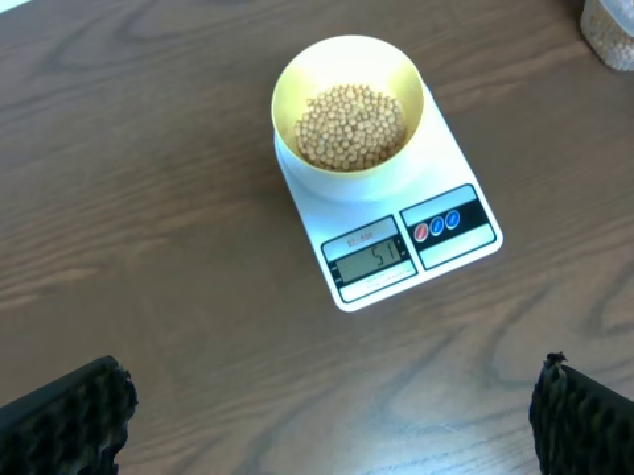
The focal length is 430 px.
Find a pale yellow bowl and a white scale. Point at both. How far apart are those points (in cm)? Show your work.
Pale yellow bowl: pixel (346, 60), depth ≈ 35.7 cm
White scale: pixel (399, 239), depth ≈ 36.3 cm
Gap across the image ≈ 15.6 cm
Depth gap = 36.3 - 35.7 = 0.6 cm
Distance = sqrt(gap across the image^2 + depth gap^2) = sqrt(15.6^2 + 0.6^2) = 15.6 cm
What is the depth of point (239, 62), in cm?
44.6
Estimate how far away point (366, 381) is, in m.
0.353
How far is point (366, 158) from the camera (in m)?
0.351
